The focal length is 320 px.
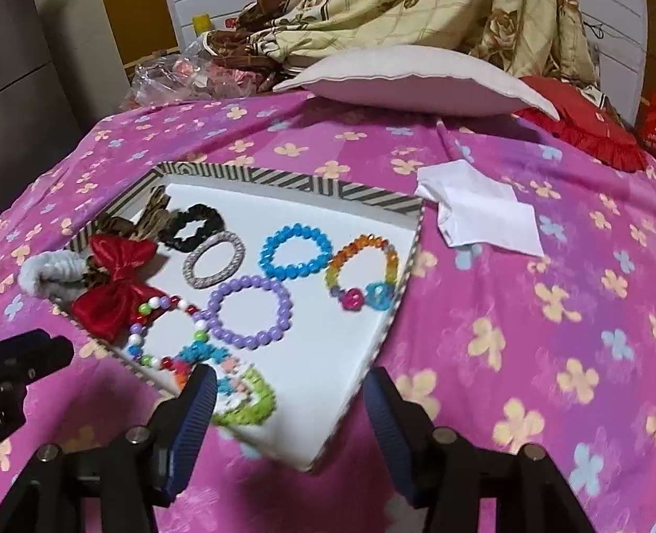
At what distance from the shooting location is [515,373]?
7.54 inches

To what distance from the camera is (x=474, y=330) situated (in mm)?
215

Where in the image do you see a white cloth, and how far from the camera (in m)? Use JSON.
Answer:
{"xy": [480, 213], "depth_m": 0.283}

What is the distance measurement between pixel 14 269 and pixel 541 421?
610 mm

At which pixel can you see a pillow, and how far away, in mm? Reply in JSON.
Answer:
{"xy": [412, 81], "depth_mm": 391}

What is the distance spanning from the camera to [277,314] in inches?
9.05

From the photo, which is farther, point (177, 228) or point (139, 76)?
point (139, 76)

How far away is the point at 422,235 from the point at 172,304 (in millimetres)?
227

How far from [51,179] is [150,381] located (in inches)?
25.37

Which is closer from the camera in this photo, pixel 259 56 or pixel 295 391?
pixel 295 391

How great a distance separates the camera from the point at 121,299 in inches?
8.85

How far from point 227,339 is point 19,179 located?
1364mm

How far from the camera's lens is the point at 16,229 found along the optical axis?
1.274 ft

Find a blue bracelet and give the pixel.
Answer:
(297,250)

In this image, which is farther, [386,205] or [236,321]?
[386,205]

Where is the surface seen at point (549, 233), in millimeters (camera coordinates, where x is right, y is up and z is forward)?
(243, 40, 290)

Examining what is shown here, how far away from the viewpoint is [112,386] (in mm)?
195

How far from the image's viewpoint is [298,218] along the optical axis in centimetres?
31.1

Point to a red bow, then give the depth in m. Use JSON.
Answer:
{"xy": [115, 287], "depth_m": 0.227}

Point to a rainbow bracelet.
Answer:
(361, 266)

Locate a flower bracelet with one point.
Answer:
(238,391)

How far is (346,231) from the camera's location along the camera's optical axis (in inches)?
11.54

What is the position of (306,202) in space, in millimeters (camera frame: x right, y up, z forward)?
(-21, 65, 321)
